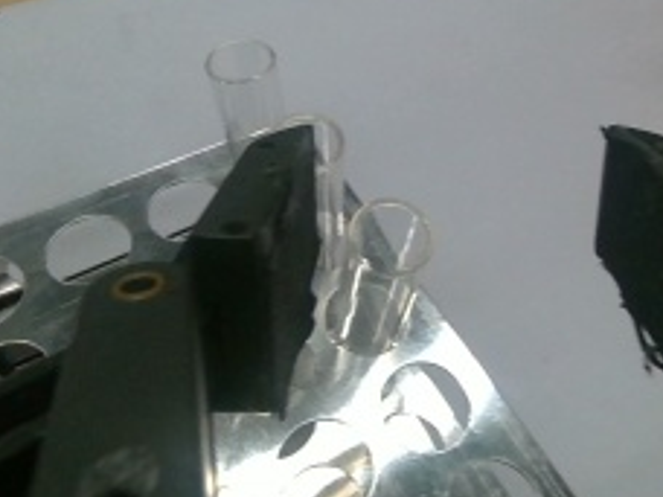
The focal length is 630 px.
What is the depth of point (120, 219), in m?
0.15
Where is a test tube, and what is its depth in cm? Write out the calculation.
Location: (242, 74)
Edges: (216, 103), (277, 86)
Size in the image = sqrt((277 - 216)^2 + (103 - 86)^2) = 63 px
Physical size: about 1.4 cm
Distance from the camera = focal length * physical size / size in the image = 630 * 1.4 / 63 = 14.0 cm
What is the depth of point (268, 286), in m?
0.07
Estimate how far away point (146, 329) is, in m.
0.07
